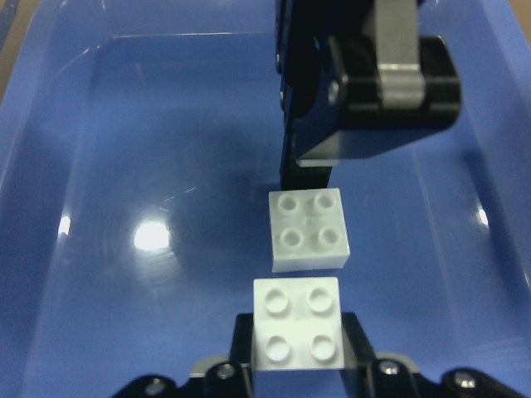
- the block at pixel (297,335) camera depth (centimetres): 13.5
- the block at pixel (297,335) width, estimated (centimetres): 3.1
